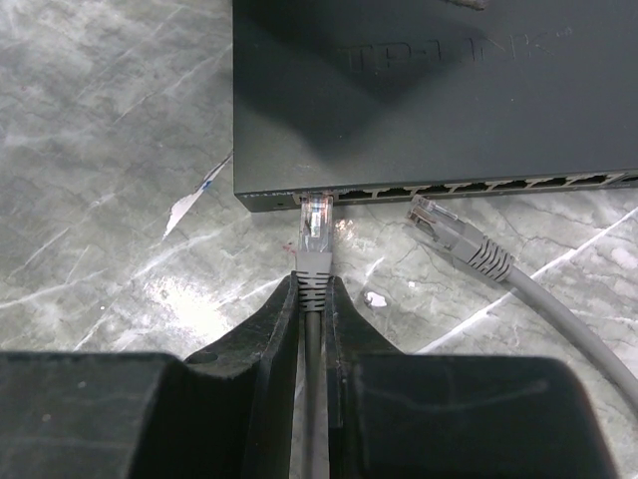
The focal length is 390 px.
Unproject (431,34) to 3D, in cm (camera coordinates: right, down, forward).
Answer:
(3.9, -7.5, 14.4)

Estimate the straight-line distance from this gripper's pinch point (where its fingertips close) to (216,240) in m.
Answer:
0.045

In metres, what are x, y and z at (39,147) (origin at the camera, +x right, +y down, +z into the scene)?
(-0.128, -0.040, 0.172)

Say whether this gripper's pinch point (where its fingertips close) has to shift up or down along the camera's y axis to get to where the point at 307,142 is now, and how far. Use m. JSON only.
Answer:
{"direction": "up", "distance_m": 0.052}

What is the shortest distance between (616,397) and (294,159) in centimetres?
14.7

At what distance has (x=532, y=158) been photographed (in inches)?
5.29

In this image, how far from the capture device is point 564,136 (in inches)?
5.33

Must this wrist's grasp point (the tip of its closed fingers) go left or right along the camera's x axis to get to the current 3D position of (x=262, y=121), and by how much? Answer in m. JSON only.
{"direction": "left", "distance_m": 0.018}

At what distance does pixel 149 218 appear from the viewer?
164 mm

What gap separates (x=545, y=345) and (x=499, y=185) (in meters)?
0.063

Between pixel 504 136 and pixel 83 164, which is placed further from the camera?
pixel 83 164

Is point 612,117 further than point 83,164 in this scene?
No

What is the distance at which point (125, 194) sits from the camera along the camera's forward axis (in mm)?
166

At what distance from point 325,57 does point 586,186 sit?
0.112 metres

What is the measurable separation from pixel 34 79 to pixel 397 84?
16.5 centimetres

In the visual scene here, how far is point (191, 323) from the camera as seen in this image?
15.5cm

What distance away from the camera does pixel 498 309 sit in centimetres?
15.0

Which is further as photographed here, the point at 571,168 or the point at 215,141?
the point at 215,141

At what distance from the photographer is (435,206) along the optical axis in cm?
14.6

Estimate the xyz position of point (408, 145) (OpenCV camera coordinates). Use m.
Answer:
(0.029, -0.032, 0.137)

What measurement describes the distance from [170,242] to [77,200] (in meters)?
0.047

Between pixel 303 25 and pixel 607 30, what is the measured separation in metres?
0.112

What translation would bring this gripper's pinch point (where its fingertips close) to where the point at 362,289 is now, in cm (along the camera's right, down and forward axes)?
(1.9, 0.2, 0.5)

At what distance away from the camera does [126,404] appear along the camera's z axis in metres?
0.031

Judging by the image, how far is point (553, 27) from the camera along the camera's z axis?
14.3 cm
